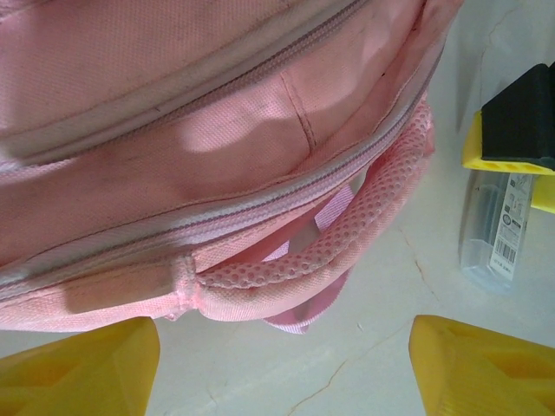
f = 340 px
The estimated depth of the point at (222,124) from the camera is 10.4 cm.
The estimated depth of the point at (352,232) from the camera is 12.3 cm.
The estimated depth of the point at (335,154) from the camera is 11.5 cm.
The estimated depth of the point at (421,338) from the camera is 8.7 cm.
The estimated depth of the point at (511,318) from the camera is 24.9 cm.
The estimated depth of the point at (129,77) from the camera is 9.3 cm.
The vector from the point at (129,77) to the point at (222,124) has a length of 2.8 cm.
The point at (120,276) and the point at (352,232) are 7.7 cm apart.
